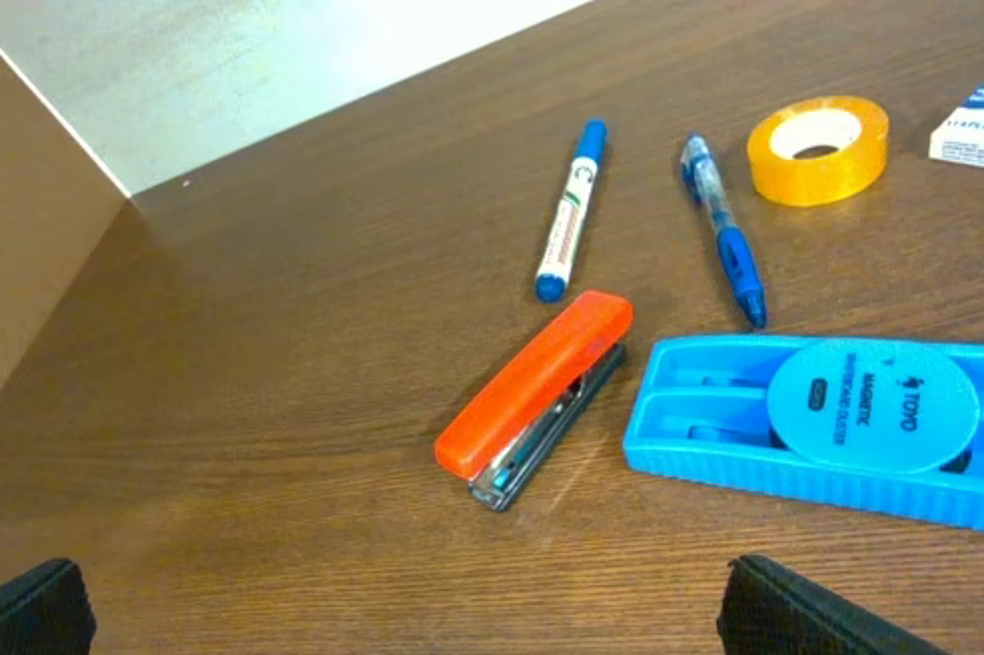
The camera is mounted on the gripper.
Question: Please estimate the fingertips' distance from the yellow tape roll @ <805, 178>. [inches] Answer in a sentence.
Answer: The distance from the fingertips to the yellow tape roll @ <805, 178> is 11.1 in.

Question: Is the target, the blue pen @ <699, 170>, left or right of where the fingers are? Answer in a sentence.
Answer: In this image, the blue pen @ <699, 170> sits on the gripper's right.

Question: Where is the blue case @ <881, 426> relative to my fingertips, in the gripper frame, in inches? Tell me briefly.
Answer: You'd move 5.5 in right, 1.2 in down and 3.7 in forward.

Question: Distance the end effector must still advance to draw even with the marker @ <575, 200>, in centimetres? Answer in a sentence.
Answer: Projected onto the approach axis, the distance from the fingertips to the marker @ <575, 200> comes to 27.8 cm.

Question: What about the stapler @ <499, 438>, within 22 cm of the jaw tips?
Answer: yes

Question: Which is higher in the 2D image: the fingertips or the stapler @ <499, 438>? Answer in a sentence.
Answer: The stapler @ <499, 438> is higher in the 2D image.

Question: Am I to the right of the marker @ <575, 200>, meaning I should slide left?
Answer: no

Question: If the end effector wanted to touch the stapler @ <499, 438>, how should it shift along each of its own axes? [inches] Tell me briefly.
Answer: Go 1.3 in right, 2.4 in down and 5.3 in forward.

